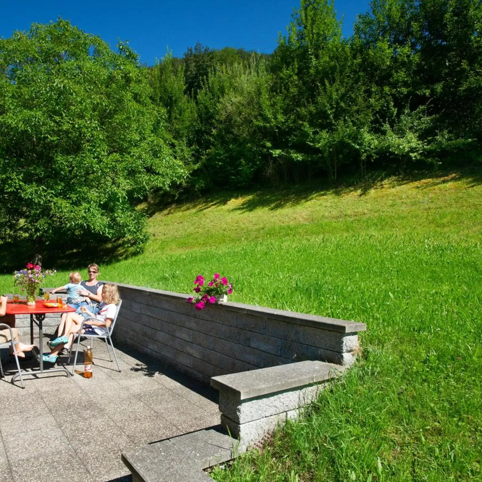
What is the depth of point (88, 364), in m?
5.04
